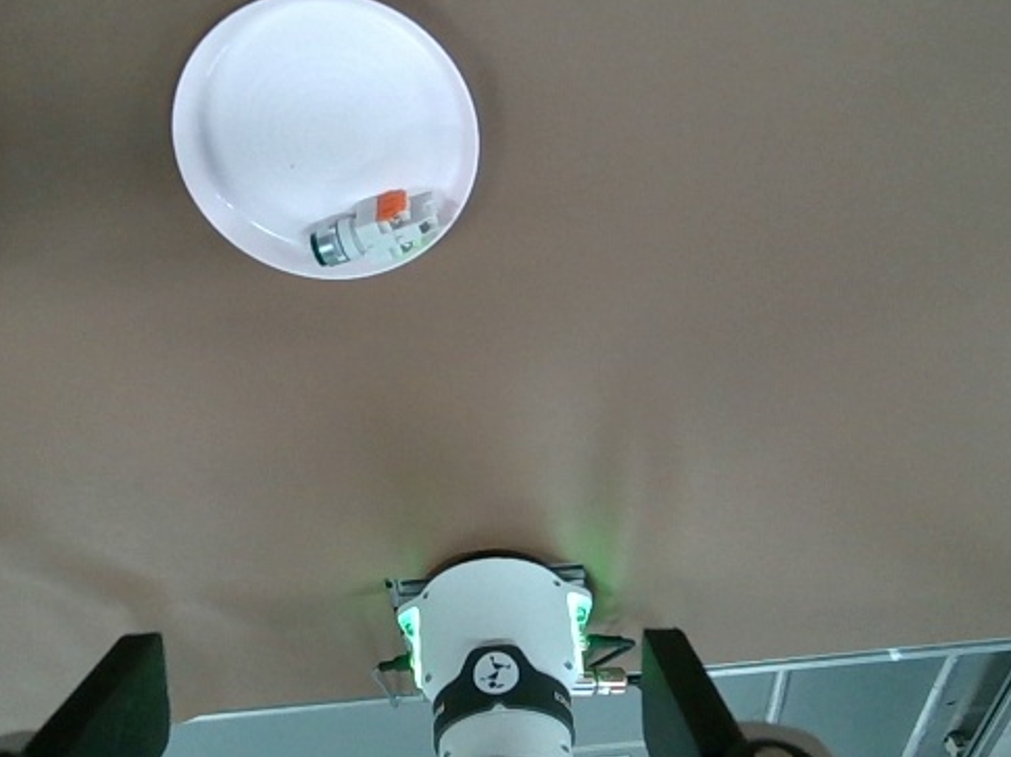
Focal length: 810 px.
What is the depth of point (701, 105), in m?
0.497
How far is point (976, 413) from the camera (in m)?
0.660
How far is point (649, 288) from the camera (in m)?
0.576
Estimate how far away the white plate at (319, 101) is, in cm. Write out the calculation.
Actual size ≈ 18.1 cm
Edges: (174, 134), (476, 134)
Size in the image = 476 - 174 = 302 px
Distance from the camera = focal length * actual size / size in the image = 810 * 18.1 / 302 = 48.5 cm
